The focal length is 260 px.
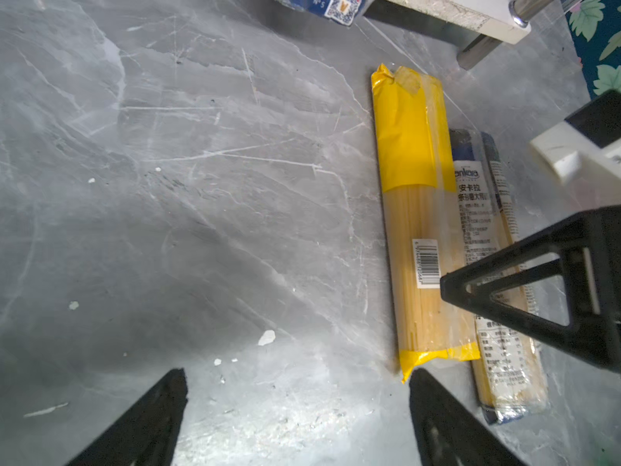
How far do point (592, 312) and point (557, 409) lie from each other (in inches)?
10.59

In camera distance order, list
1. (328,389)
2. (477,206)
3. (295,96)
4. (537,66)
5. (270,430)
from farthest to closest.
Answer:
(537,66) → (477,206) → (295,96) → (328,389) → (270,430)

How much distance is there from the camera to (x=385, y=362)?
22.3 cm

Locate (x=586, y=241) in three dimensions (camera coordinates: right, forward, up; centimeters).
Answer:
(12.6, 12.4, -0.4)

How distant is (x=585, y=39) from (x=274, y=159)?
2.440 feet

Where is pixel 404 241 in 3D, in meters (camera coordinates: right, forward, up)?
(0.080, 0.227, -0.007)

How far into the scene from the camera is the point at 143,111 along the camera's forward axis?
0.611 feet

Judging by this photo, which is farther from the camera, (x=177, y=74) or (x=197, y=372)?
(x=177, y=74)

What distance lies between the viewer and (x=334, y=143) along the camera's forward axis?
0.816 feet

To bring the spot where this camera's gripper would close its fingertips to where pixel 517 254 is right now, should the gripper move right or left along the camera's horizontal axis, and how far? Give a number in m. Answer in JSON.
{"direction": "right", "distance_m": 0.116}

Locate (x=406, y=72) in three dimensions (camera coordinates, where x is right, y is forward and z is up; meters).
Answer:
(0.096, 0.268, 0.151)

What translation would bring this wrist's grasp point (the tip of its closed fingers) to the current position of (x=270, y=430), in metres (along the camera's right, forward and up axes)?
(-0.023, 0.084, -0.075)

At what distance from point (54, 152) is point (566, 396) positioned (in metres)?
0.52

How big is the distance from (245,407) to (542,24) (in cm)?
71.1

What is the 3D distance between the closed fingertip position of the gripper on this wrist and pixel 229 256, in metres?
0.12

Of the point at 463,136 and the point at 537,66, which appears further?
the point at 537,66

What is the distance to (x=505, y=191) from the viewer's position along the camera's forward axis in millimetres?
281

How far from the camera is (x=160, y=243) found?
0.17m

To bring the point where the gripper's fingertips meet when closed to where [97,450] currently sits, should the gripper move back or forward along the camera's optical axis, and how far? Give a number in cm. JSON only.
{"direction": "back", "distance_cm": 3.6}

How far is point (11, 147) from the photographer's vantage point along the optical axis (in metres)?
0.15

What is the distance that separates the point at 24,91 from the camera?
160 mm

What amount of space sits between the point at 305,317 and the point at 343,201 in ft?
0.33

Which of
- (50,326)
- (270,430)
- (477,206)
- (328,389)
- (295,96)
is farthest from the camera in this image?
(477,206)

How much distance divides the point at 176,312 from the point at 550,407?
0.39 metres

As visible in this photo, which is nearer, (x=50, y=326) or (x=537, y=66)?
(x=50, y=326)

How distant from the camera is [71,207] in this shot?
6.21 inches

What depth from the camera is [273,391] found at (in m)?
0.18
